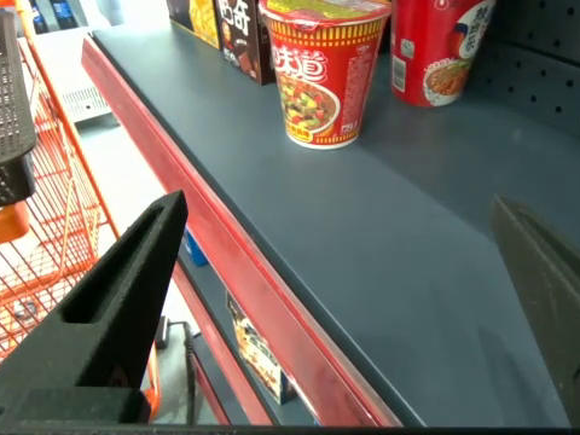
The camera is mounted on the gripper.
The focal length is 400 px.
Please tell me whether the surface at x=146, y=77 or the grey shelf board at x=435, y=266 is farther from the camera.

surface at x=146, y=77

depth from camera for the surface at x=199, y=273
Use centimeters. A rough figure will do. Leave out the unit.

75

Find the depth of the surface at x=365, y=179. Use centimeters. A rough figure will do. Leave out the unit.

34

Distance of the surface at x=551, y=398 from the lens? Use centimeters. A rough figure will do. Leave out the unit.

21

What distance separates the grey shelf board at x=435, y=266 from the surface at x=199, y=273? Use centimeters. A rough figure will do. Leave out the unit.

55

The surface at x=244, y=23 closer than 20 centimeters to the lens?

no

